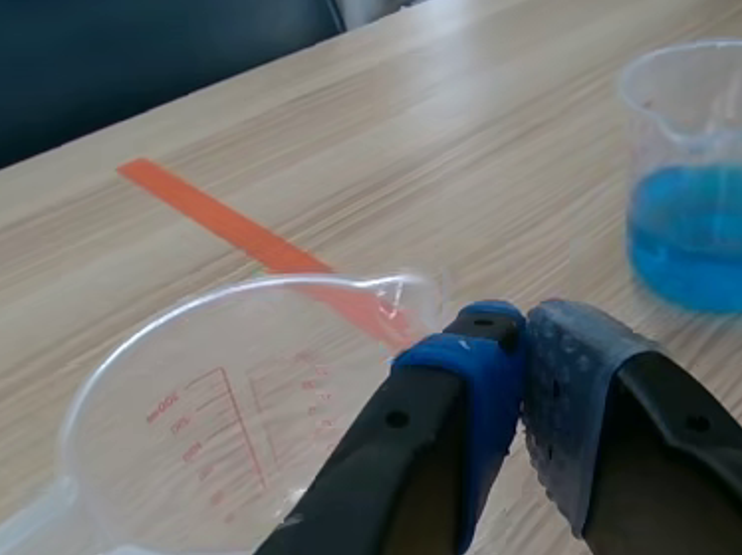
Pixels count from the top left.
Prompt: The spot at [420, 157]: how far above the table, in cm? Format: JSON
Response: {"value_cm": 0.0}

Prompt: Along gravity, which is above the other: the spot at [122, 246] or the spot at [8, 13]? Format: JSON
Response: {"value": "spot at [8, 13]"}

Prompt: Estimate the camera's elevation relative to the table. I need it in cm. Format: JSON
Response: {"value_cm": 20.8}

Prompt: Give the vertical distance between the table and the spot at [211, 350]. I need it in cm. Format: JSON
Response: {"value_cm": 7.3}

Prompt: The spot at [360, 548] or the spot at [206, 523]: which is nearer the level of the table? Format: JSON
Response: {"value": "spot at [206, 523]"}

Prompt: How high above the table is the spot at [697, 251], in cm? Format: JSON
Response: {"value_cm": 3.5}

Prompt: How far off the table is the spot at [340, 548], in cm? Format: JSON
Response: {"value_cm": 15.0}

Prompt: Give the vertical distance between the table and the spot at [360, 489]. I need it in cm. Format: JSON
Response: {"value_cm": 14.8}

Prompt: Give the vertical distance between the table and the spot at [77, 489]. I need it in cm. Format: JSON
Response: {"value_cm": 8.5}

